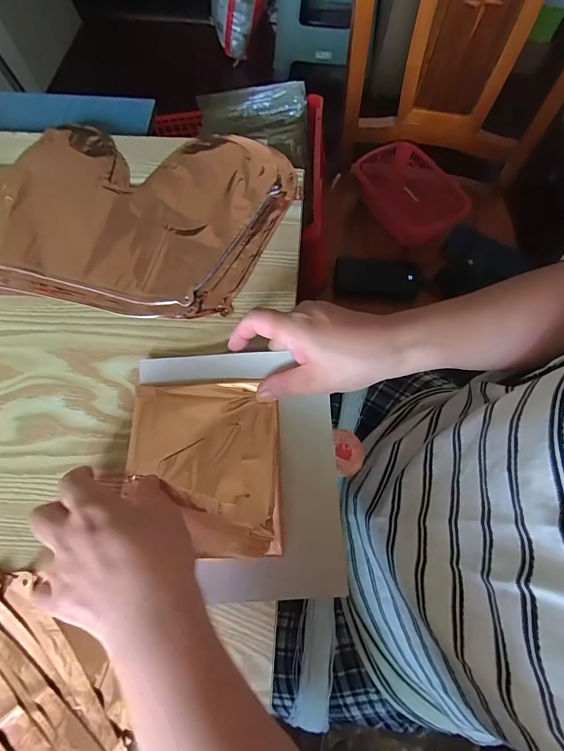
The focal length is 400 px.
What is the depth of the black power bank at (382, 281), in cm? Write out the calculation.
Endpoints: (333, 276), (421, 282)
Real size ≈ 16.5 cm
Size in the image = √((421 - 333)² + (282 - 276)²) = 88 px
Distance = focal length × real size / size in the image = 400 × 16.5 / 88 = 75.0 cm
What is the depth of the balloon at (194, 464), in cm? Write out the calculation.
Endpoints: (197, 384), (198, 558)
Real size ≈ 13.8 cm
Size in the image = √((198 - 197)² + (558 - 384)²) = 174 px
Distance = focal length × real size / size in the image = 400 × 13.8 / 174 = 31.7 cm
